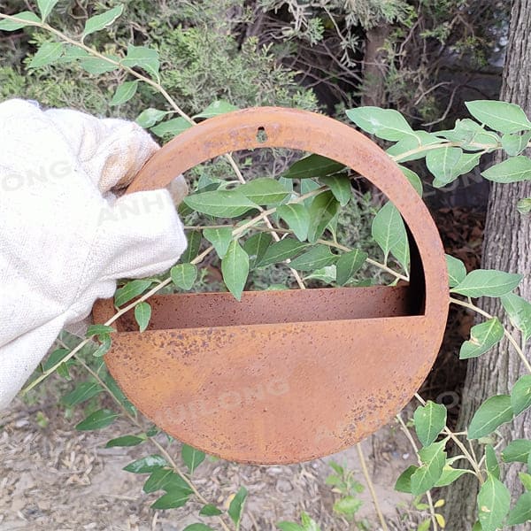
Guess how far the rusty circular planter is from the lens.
66 cm
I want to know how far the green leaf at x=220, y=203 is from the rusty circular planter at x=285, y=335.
11 cm
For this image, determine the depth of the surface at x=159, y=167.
62 cm
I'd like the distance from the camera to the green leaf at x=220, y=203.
67 cm
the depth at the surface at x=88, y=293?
62 cm
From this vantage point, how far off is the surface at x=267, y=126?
61 cm
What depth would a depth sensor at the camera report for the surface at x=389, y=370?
67 cm
